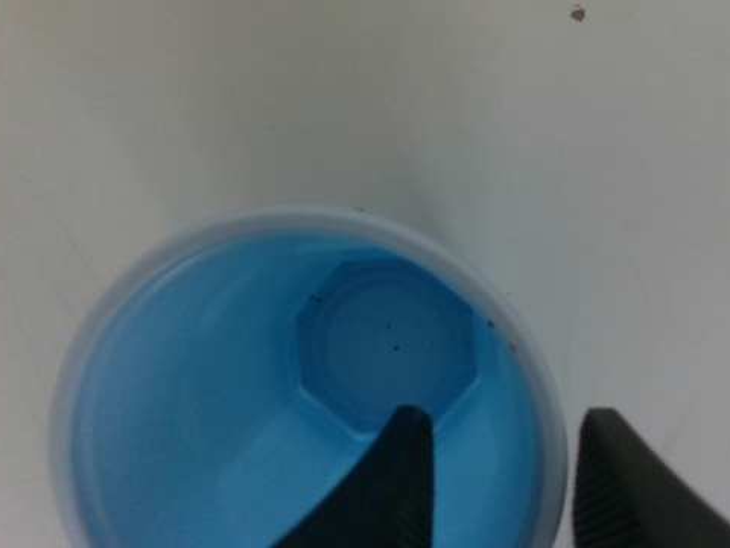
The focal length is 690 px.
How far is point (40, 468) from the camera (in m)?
0.167
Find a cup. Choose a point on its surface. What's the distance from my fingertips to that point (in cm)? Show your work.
Where the fingertips would meet: pixel (502, 463), depth ≈ 11.9 cm
Cup: pixel (289, 398), depth ≈ 15.9 cm
Forward = object depth - fingertip depth = 15.9 - 11.9 = 4.0 cm
Right of the fingertips ≈ -4.7 cm
Down from the fingertips ≈ -0.4 cm
Straight-line distance = sqrt(forward^2 + right^2 + down^2) = sqrt(4.0^2 + (-4.7)^2 + (-0.4)^2) = 6.2 cm
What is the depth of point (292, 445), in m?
0.154
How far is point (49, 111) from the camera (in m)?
0.159
